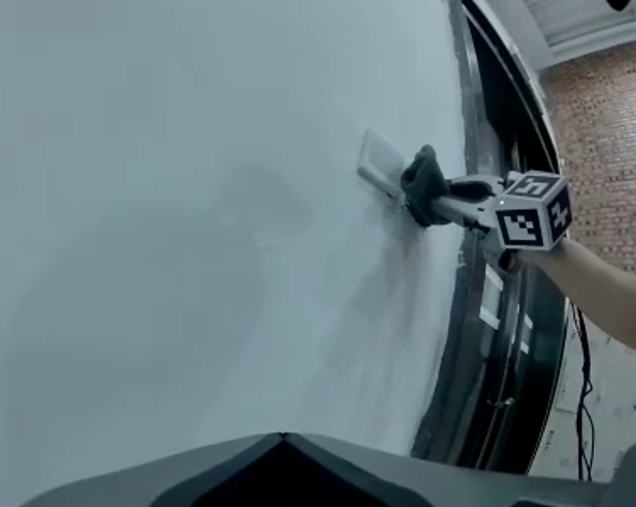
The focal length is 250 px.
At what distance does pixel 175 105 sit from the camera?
241 mm

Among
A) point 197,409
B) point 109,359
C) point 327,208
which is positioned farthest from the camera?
point 327,208

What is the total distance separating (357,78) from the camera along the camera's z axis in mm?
411

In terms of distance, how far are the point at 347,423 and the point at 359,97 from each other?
0.511m

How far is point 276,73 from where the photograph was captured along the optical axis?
12.58 inches

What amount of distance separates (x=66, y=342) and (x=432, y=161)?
489 millimetres

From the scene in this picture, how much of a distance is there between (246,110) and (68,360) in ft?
1.076

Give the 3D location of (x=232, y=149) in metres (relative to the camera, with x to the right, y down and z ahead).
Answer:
(-0.093, -0.119, 0.273)

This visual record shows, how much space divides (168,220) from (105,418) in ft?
0.672

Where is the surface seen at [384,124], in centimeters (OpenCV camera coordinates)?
(11.8, -22.8, 43.3)

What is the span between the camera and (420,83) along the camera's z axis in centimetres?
53.8

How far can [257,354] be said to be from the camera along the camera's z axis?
25.9 centimetres

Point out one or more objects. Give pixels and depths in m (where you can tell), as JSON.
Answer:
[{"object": "brick wall", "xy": [635, 124]}, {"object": "switch", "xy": [378, 161], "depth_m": 0.398}]

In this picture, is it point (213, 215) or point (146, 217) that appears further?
point (213, 215)

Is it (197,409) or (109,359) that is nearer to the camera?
(109,359)

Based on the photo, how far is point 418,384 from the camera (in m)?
0.414

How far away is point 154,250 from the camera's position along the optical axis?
21.6cm

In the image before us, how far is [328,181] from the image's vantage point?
34.5 centimetres
